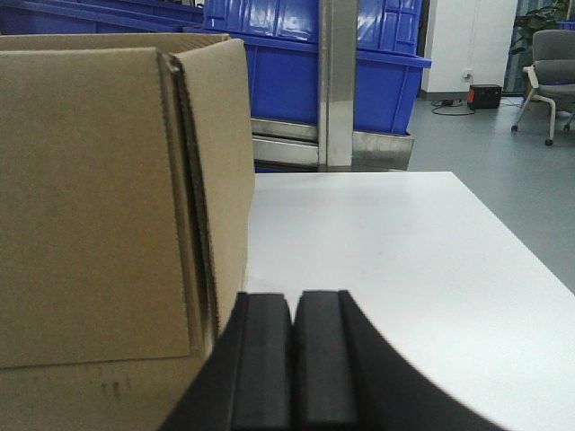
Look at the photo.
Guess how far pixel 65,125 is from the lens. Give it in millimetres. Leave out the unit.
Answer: 164
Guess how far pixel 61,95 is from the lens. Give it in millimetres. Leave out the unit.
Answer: 160
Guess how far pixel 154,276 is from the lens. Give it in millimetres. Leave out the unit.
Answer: 187
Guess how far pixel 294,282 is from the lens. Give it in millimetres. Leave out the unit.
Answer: 488
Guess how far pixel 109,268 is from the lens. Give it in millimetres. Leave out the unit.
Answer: 184
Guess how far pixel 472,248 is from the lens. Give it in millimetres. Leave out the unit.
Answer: 544
